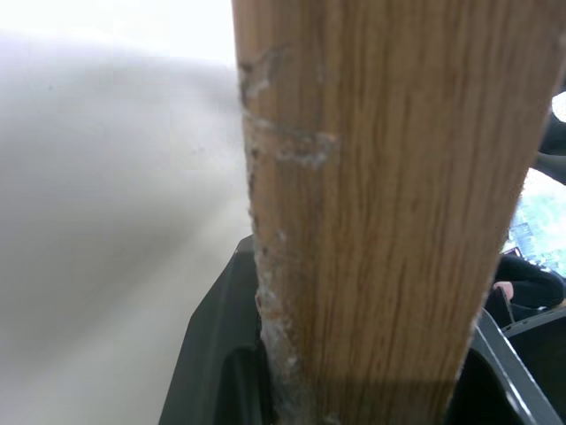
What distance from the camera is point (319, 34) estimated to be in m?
0.050

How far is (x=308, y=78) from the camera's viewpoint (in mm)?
53

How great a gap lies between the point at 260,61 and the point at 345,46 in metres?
0.013

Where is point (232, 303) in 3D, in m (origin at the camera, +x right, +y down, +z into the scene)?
(-0.010, 0.017, 0.067)

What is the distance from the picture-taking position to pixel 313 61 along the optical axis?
0.052m

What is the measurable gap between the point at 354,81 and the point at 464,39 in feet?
0.053

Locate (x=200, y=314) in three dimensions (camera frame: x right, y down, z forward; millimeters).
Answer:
(-16, 19, 66)

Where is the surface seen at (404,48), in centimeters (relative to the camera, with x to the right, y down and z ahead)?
(1.8, -2.4, 5.0)

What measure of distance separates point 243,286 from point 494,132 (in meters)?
0.051

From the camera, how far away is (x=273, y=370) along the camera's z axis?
0.202ft

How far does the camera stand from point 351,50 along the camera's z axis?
51 millimetres

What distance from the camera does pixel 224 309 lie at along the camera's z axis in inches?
2.59

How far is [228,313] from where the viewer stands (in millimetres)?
65

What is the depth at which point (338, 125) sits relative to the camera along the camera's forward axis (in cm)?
5.5

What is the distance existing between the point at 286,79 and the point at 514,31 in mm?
32

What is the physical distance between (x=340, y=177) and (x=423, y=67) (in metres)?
0.020

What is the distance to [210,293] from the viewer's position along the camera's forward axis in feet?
0.230
